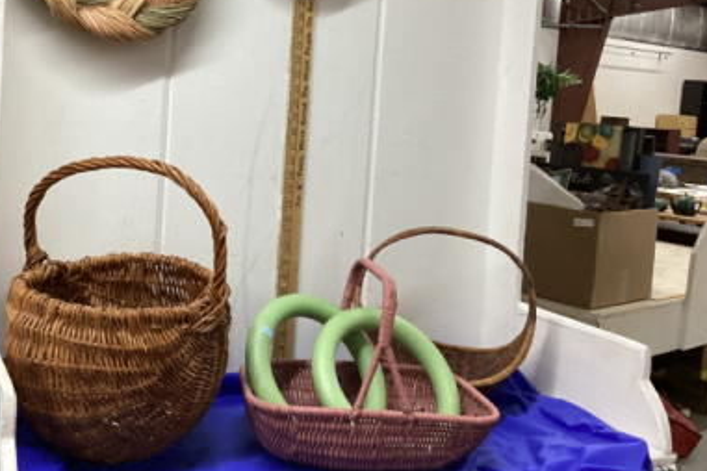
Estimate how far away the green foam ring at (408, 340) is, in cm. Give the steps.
Edges: (311, 373), (453, 373)
Actual size ≈ 26.6 cm
Apparent size = 453 − 311 = 142 px
Focal length ≈ 790 px
Depth = focal length × actual size ÷ apparent size = 790 × 26.6 ÷ 142 = 148.0 cm
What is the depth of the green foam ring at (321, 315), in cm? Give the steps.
Edges: (246, 371), (383, 371)
Actual size ≈ 25.4 cm
Apparent size = 383 − 246 = 137 px
Depth = focal length × actual size ÷ apparent size = 790 × 25.4 ÷ 137 = 146.5 cm
